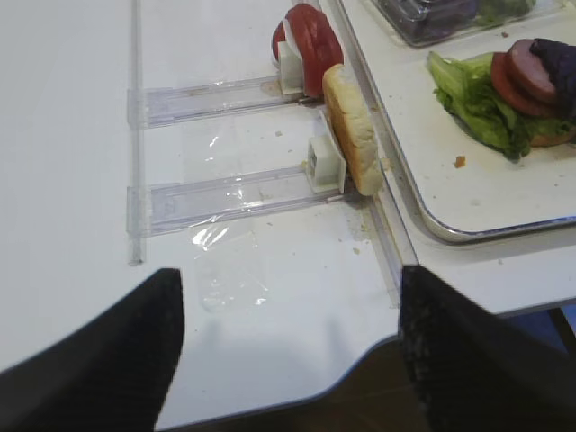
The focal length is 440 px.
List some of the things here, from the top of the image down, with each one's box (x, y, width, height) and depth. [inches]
- white tray: [342, 0, 234, 242]; 12.8 in
- clear plastic container: [127, 0, 289, 312]; 13.6 in
- red tomato: [273, 4, 71, 93]; 13.2 in
- white plastic block: [278, 19, 26, 75]; 13.5 in
- pink ham slice: [506, 39, 52, 66]; 12.6 in
- green lettuce leaf: [428, 52, 148, 107]; 14.2 in
- bread slice: [323, 64, 60, 132]; 10.1 in
- clear tape piece: [141, 76, 163, 52]; 14.8 in
- white plastic block: [306, 111, 40, 82]; 11.9 in
- bread slice: [530, 128, 46, 20]; 13.3 in
- clear tape piece: [142, 164, 202, 73]; 12.6 in
- clear tape piece: [190, 219, 79, 94]; 11.6 in

